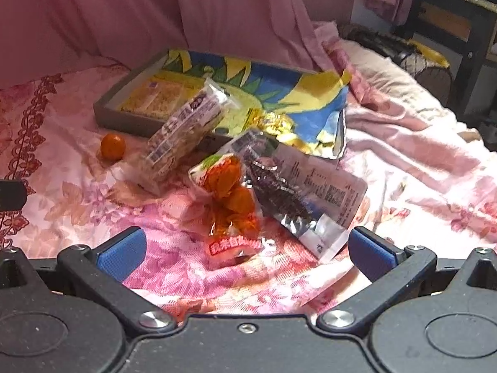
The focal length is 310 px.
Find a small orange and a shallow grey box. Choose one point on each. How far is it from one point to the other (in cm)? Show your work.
Small orange: pixel (112, 146), depth ≈ 36.2 cm
Shallow grey box: pixel (118, 118), depth ≈ 41.0 cm
Gap across the image ≈ 4.2 cm
Depth gap = 41.0 − 36.2 = 4.8 cm
Total distance = √(gap across the image² + depth gap²) = √(4.2² + 4.8²) = 6.4 cm
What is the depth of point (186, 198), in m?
0.340
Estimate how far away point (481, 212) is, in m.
0.329
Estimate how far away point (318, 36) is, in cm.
69.7
